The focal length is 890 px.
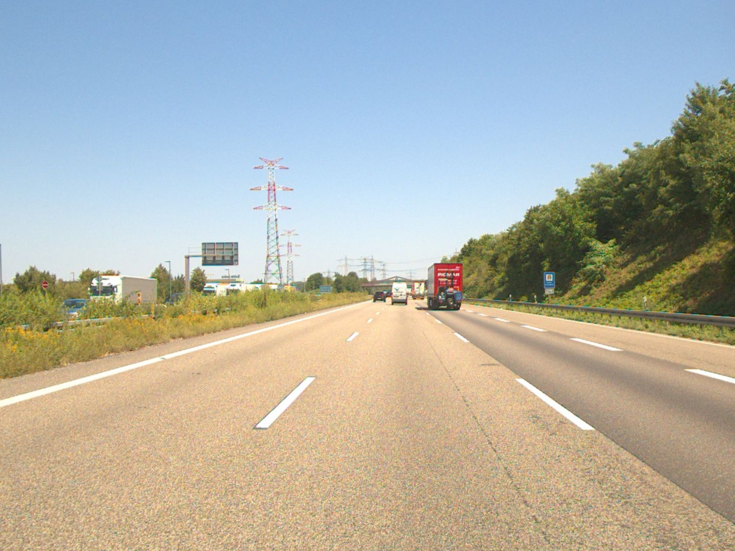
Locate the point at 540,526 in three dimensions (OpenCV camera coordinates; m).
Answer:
(1.13, 1.57, 5.73)

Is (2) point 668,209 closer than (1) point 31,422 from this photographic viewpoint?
No

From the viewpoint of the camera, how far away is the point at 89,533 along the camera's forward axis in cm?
564

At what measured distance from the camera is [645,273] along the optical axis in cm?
5853

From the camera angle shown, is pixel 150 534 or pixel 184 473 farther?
pixel 184 473

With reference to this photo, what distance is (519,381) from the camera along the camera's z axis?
15062 millimetres

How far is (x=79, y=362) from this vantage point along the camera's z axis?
18.9 meters

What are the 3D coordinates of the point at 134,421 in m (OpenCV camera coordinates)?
(-2.71, 1.62, 10.43)

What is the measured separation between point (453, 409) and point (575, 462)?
3.57 metres

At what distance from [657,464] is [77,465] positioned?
5121mm

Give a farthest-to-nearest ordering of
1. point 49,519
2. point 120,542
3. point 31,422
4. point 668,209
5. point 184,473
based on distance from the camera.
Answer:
1. point 668,209
2. point 31,422
3. point 184,473
4. point 49,519
5. point 120,542

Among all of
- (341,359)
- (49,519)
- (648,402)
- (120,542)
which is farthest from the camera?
(341,359)

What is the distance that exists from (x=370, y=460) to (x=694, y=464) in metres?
2.92

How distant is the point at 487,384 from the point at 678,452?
6.19m

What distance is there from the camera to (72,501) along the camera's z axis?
6583 millimetres

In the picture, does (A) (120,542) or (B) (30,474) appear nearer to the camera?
(A) (120,542)

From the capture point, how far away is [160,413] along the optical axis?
36.8 feet

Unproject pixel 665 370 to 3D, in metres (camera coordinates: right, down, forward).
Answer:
(5.77, 1.77, 16.86)

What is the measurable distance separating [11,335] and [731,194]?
29.3 metres

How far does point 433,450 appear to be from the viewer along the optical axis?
28.0 feet

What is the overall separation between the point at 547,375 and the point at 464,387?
2875 mm

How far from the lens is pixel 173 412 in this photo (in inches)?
444

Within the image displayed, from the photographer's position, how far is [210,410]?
449 inches
